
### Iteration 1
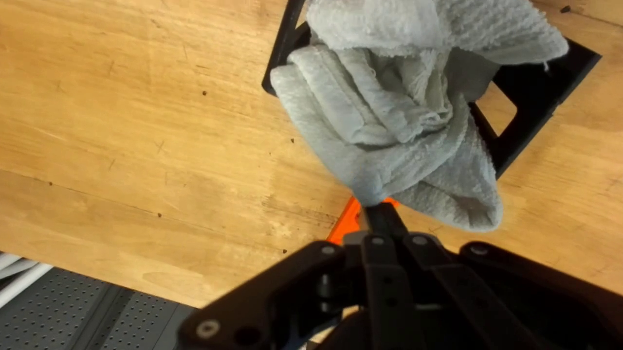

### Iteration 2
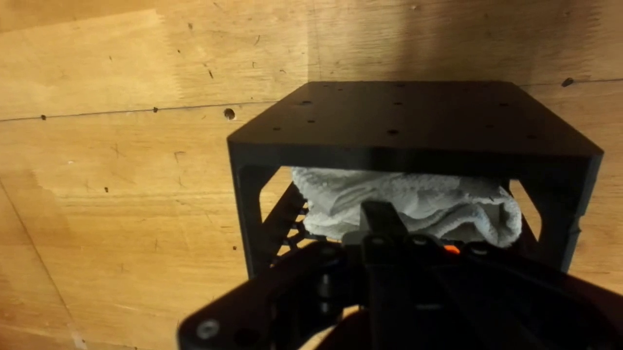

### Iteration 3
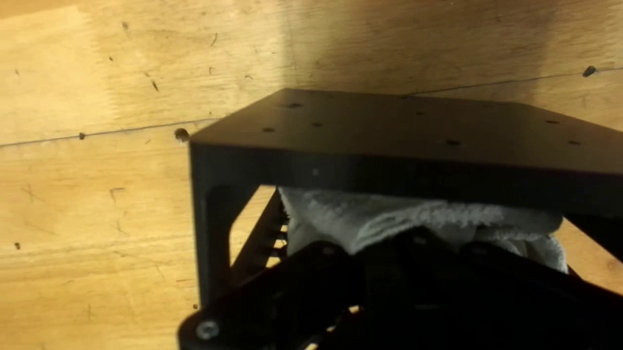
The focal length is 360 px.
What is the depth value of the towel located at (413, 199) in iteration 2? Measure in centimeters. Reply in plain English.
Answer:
Depth: 17.1 cm.
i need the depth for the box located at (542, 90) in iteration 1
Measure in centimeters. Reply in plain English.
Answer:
That's 16.9 cm.
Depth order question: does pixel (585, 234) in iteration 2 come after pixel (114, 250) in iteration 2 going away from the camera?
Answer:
No
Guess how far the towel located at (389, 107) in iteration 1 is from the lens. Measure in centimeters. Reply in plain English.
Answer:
It's roughly 15.9 cm from the lens.
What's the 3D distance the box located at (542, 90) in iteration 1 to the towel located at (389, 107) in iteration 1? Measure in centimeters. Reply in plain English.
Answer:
My estimate is 7.6 cm.
